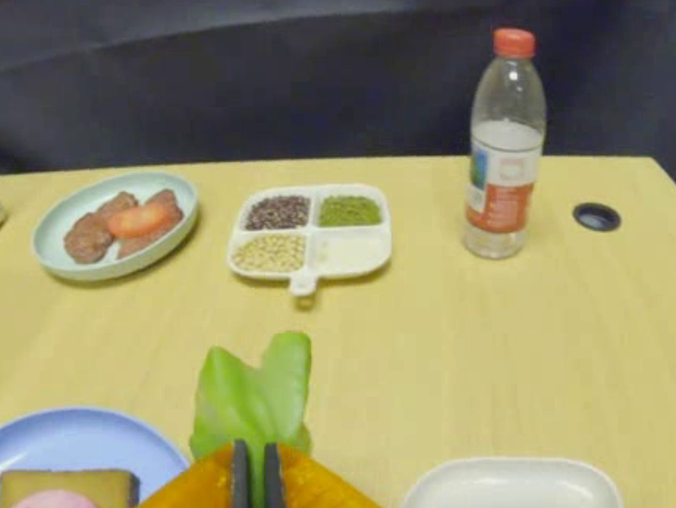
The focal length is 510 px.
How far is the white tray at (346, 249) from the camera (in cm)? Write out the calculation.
Real span: about 16.1 cm
Edge pixels: (230, 240), (392, 240)
Span in pixels = 392 - 230 = 162 px
Depth = focal length * real span / span in pixels = 510 * 16.1 / 162 = 50.7 cm
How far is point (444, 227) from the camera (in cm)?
50.8
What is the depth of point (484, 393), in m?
0.32
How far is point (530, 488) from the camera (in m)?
0.24
